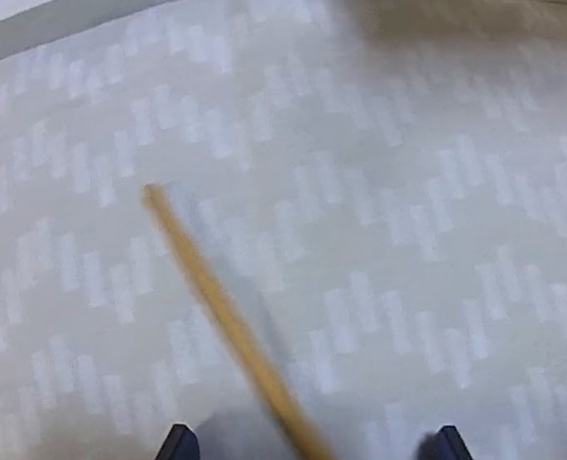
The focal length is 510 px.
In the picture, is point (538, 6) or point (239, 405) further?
point (538, 6)

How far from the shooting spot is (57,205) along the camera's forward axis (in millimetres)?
141

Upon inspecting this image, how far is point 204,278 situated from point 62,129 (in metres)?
0.069

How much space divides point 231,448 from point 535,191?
11.1cm

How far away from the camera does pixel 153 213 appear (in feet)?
0.455

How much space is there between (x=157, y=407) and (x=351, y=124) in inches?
3.70

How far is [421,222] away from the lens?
134mm

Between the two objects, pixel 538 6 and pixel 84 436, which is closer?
pixel 84 436

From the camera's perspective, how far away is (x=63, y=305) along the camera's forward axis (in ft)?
0.434

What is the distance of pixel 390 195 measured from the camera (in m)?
0.137

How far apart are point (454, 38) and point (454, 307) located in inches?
3.49

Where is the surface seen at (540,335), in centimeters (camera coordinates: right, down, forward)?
(7.0, 2.7, 12.4)

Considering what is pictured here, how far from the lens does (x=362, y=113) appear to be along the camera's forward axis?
145 mm

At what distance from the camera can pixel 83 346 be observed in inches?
5.06

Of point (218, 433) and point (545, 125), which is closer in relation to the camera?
point (218, 433)

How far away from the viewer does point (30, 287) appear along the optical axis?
0.441ft

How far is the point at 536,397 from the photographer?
0.390 feet

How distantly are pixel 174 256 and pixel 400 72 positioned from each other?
86mm

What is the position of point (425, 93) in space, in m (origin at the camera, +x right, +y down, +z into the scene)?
(0.042, -0.042, 0.146)

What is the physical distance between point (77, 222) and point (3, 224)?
0.088ft

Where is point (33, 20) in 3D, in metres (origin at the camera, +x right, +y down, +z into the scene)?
(-0.094, -0.083, 0.166)
